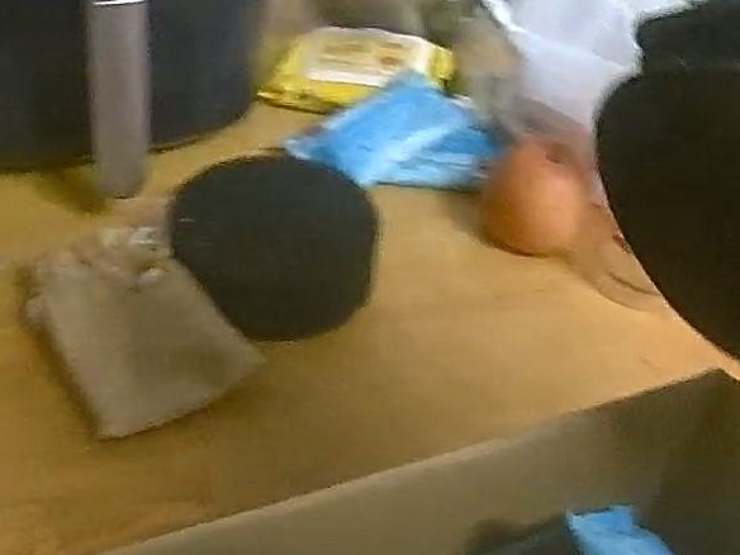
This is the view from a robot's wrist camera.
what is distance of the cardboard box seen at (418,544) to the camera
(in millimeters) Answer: It's 280 millimeters away.
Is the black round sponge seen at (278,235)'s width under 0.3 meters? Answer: yes
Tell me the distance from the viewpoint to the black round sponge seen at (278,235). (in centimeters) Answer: Close to 51.2 centimeters.
